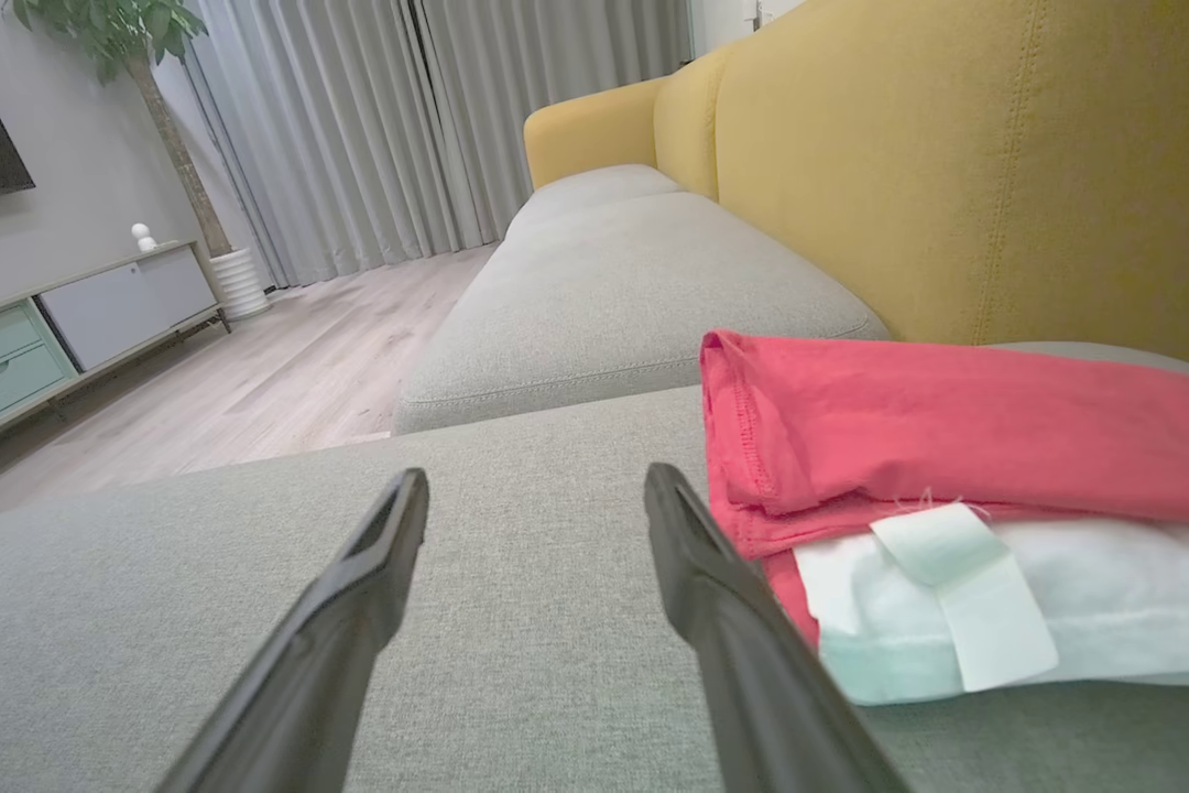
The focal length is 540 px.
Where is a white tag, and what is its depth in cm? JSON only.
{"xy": [941, 543], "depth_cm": 15.8}
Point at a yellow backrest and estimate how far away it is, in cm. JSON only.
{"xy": [975, 147], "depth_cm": 42.8}
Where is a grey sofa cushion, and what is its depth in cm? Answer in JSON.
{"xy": [589, 306], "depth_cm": 64.8}
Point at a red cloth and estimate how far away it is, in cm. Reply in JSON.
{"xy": [859, 427], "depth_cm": 20.4}
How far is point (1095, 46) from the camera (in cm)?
35.3
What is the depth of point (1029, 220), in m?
0.42
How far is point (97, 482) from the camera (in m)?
1.48
